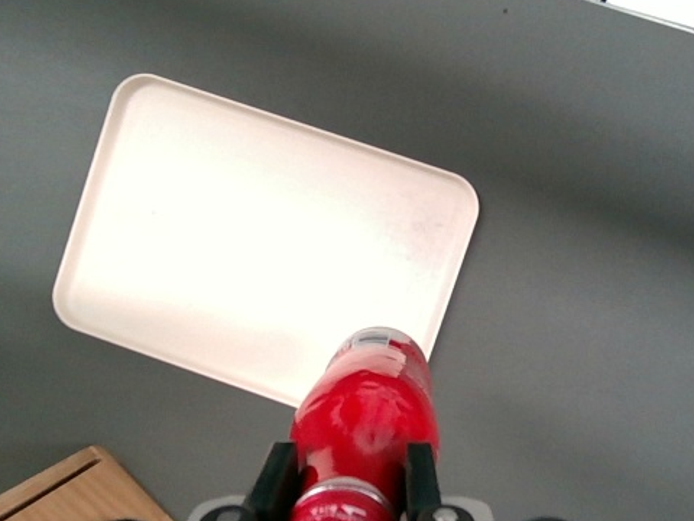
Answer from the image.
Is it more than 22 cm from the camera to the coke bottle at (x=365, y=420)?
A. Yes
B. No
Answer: B.
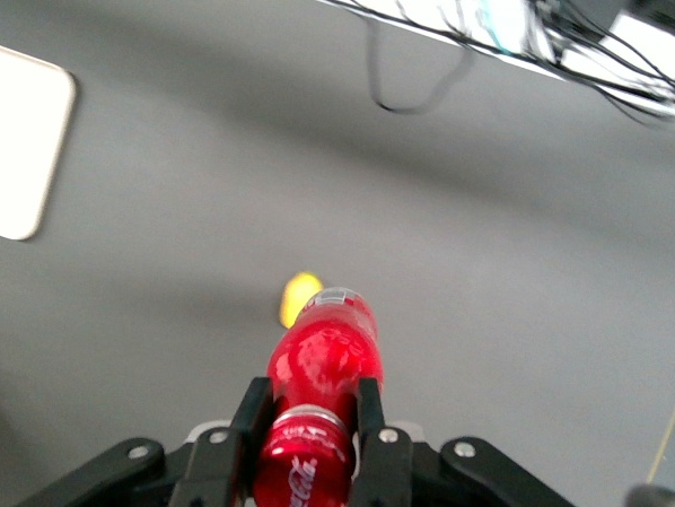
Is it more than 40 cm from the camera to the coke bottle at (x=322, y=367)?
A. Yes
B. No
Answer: B.
